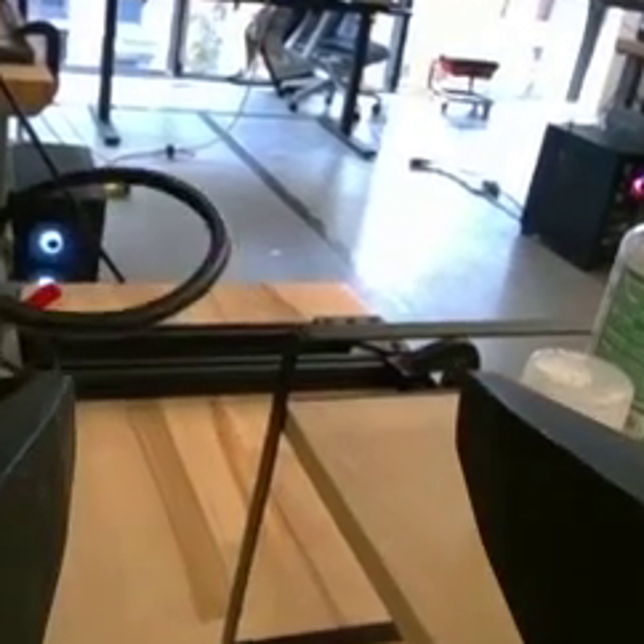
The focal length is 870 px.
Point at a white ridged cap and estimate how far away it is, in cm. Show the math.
Pixel: (578, 381)
Edges: (530, 356), (630, 406)
Size in pixels = √((630 - 530)² + (406 - 356)²) = 112 px
Actual size ≈ 3.2 cm
Depth = focal length · actual size / size in pixels = 870 · 3.2 / 112 = 24.9 cm
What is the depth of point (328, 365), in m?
0.66
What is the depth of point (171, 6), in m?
4.72
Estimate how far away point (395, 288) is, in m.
2.98
